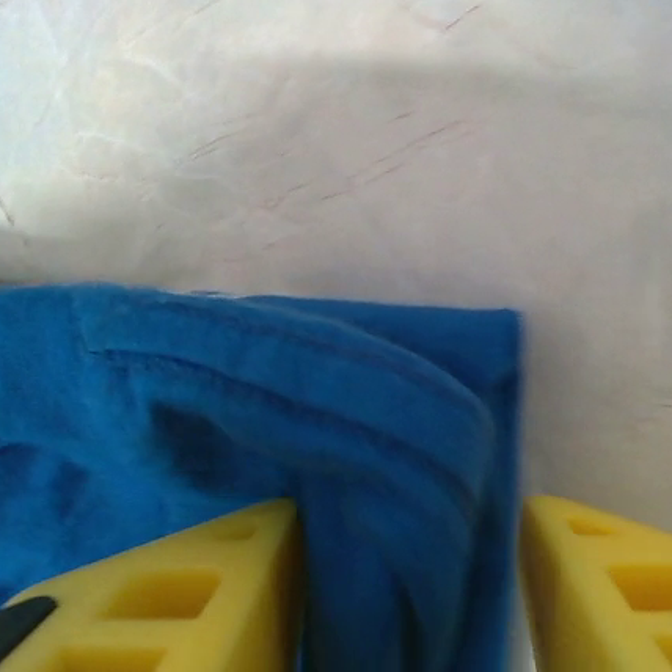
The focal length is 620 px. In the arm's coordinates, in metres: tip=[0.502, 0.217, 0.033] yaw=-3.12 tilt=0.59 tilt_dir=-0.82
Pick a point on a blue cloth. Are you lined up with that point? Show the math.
Blue cloth: at (90, 420)
Spot straight below the gripper: (412, 529)
Gap right in the image: about -0.038 m
Gap up in the image: about 0.019 m
Image right, in the arm's axes = (cos(yaw), sin(yaw)) = (cos(-3.12), sin(-3.12)) = (-1.000, -0.022)
Image up, in the arm's axes = (-sin(yaw), cos(yaw)) = (0.022, -1.000)
Move = gap right * image right + gap up * image up = -0.038 * (-1.000, -0.022) + 0.019 * (0.022, -1.000) = (0.038, -0.018) m
Goal = tip + move = (0.502, 0.217) + (0.038, -0.018) = (0.540, 0.199) m
Length of the move = sqrt(0.038^2 + (-0.018)^2) = 0.042 m
Lined up (within 0.02 m)? 0.042 >= 0.02, so no
